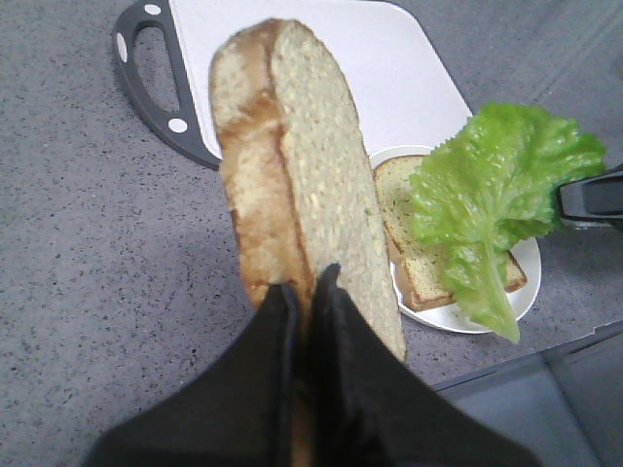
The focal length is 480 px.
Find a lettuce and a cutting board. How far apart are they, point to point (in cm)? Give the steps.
Lettuce: pixel (485, 185), depth ≈ 35.2 cm
Cutting board: pixel (410, 102), depth ≈ 51.3 cm
Offset in the image plane ≈ 10.0 cm
Depth offset = 51.3 − 35.2 = 16.1 cm
Total distance = √(offset in the image plane² + depth offset²) = √(10.0² + 16.1²) = 19.0 cm
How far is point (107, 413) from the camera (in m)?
0.284
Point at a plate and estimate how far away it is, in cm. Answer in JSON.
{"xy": [446, 318], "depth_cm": 37.9}
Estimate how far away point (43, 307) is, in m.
0.304
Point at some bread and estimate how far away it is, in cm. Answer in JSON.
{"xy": [419, 263], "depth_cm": 38.0}
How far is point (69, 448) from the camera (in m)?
0.269
